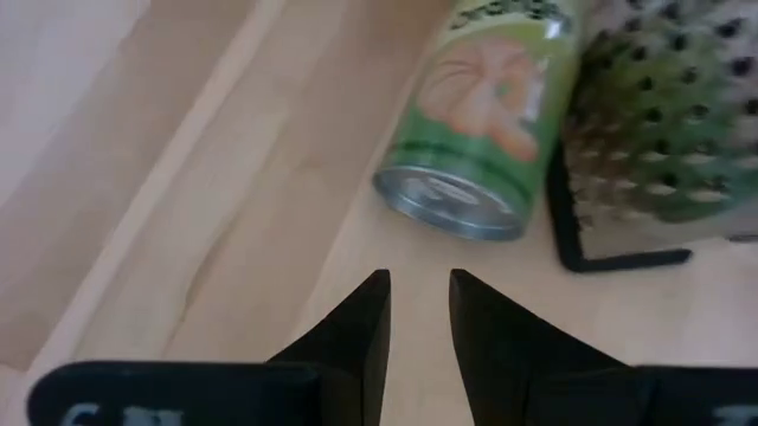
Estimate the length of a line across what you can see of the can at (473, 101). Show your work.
True size ≈ 6.0 cm
Opposite edges: (419, 80), (555, 134)
Apparent size = √((555 - 419)² + (134 - 80)²) = 146 px
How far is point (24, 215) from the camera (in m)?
0.167
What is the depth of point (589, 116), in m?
0.180
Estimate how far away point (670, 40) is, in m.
0.139
